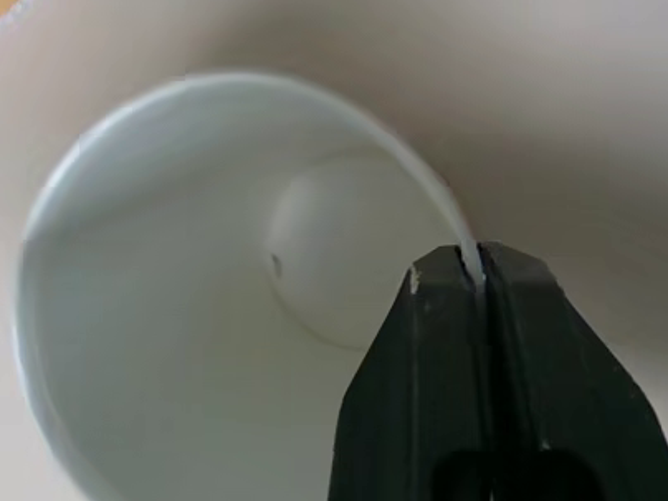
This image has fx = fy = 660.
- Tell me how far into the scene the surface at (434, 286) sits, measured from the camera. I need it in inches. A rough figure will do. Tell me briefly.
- In this image, the depth of the surface at (434, 286) is roughly 3 inches.
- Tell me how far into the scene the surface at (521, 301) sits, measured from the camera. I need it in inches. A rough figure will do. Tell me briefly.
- In this image, the depth of the surface at (521, 301) is roughly 3 inches.
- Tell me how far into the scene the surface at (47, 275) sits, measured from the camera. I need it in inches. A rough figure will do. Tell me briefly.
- In this image, the depth of the surface at (47, 275) is roughly 4 inches.
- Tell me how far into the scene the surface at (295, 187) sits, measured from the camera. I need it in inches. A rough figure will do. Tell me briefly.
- In this image, the depth of the surface at (295, 187) is roughly 7 inches.
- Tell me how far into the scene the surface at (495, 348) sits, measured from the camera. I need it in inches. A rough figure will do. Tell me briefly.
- In this image, the depth of the surface at (495, 348) is roughly 3 inches.
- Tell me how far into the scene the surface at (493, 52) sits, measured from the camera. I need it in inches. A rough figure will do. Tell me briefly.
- In this image, the depth of the surface at (493, 52) is roughly 7 inches.
